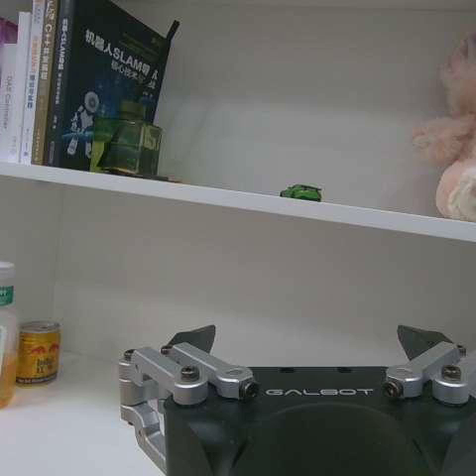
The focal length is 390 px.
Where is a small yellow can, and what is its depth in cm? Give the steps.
Location: (40, 339)
Edges: (36, 384), (41, 321)
Apparent size = √((41 − 36)² + (384 − 321)²) = 63 px
Physical size ≈ 9.9 cm
Distance = focal length × physical size / apparent size = 390 × 9.9 / 63 = 61.3 cm
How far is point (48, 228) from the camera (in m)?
0.733
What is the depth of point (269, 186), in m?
0.662
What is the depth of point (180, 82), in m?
0.691
